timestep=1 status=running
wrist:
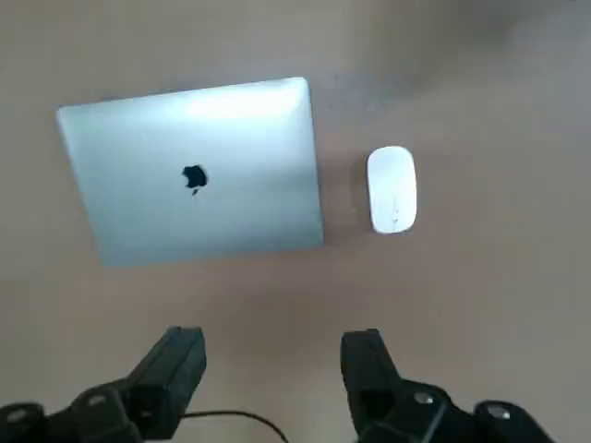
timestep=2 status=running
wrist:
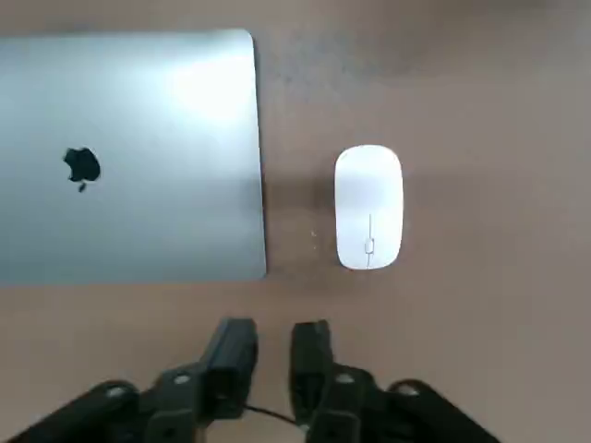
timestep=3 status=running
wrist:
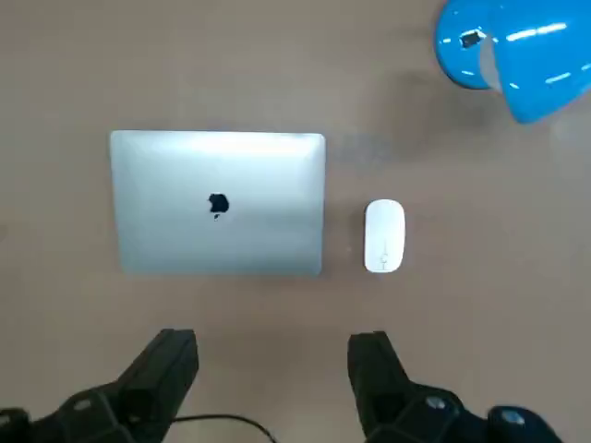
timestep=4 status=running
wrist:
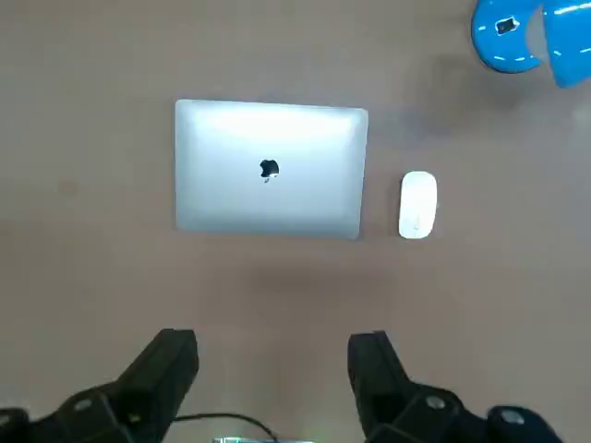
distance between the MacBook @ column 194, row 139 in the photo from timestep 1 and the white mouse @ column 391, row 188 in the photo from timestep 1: 252 millimeters
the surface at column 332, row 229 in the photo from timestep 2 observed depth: 329 millimeters
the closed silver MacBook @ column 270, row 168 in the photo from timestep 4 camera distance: 575 millimeters
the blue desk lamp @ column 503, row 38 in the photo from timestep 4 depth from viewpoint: 536 millimeters
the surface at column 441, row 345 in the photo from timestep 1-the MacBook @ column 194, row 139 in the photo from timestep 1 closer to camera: The MacBook @ column 194, row 139 in the photo from timestep 1
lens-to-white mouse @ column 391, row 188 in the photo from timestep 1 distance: 452 millimeters
